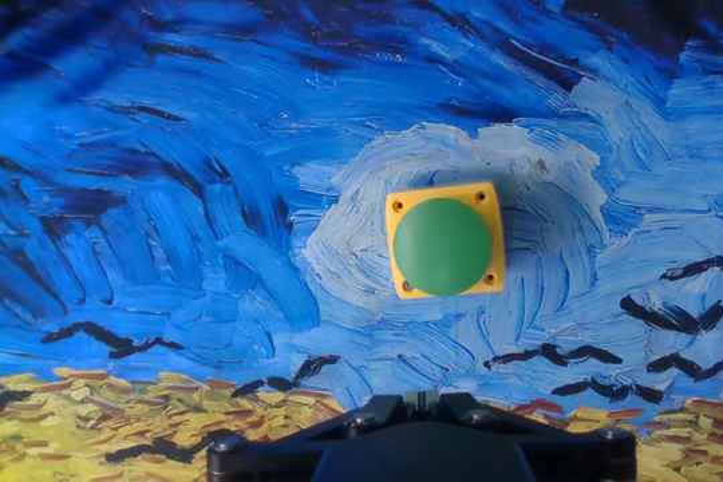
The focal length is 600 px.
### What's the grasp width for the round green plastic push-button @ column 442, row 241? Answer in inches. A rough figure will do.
It's about 2 inches across.

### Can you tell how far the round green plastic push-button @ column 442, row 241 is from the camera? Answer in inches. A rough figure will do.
I'd estimate 14 inches.

